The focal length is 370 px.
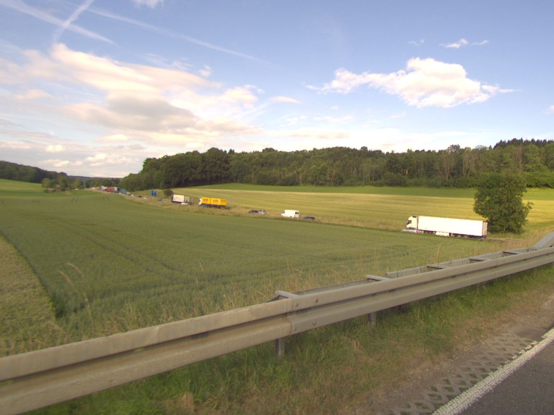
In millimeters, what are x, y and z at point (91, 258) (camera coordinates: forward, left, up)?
(32333, 15354, -4102)

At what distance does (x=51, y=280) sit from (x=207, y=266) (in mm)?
11106

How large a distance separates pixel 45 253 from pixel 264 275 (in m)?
19.8

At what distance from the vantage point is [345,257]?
131 ft

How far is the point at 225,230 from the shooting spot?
65317 mm

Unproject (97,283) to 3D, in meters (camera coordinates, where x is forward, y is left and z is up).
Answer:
(24.04, 11.09, -4.57)

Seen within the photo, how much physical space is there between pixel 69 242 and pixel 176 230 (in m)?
21.0

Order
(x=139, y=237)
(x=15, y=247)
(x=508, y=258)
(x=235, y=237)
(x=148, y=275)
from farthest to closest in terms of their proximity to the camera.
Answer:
(x=235, y=237)
(x=139, y=237)
(x=15, y=247)
(x=148, y=275)
(x=508, y=258)

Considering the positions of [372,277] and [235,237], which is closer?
[372,277]

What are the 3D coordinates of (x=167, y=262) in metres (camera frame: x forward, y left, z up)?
(32.81, 9.35, -4.55)

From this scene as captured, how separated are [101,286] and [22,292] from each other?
13.8 ft

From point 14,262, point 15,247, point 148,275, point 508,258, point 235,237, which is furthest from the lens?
point 235,237

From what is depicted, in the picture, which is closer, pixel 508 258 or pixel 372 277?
pixel 508 258

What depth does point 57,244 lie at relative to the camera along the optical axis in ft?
129

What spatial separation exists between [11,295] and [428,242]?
2059 inches

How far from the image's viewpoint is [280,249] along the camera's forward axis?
45.2 metres

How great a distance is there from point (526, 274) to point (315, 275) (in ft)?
77.7

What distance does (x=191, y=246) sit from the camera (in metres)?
43.5

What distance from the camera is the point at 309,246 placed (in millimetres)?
48982

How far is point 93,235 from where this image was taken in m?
46.6

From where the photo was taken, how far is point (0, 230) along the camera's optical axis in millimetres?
49666

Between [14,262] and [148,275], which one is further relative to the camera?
[14,262]

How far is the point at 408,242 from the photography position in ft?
188
